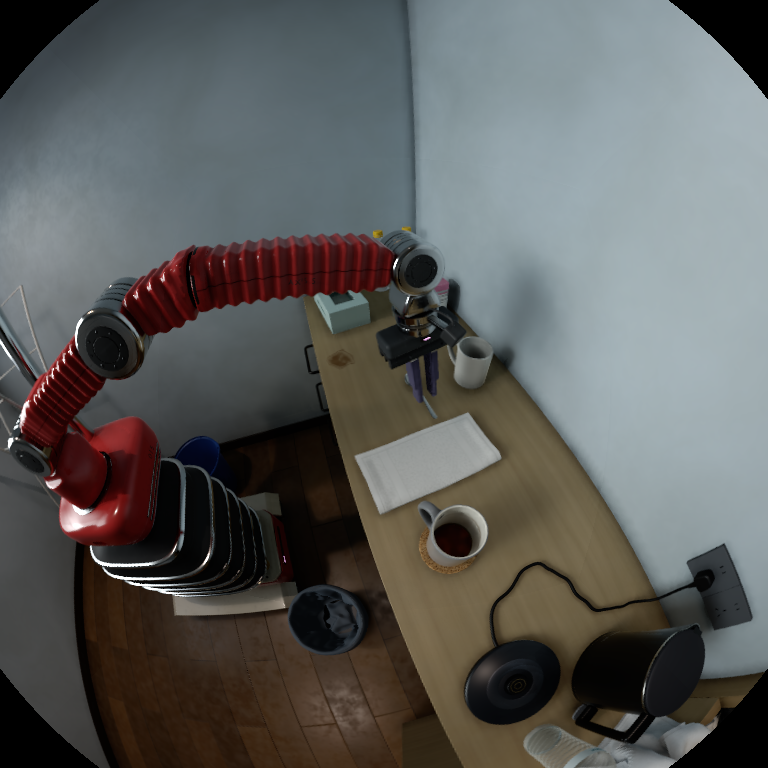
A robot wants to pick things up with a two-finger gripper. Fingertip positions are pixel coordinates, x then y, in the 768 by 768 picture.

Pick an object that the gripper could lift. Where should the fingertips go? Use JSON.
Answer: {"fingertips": [[453, 362], [492, 370]]}

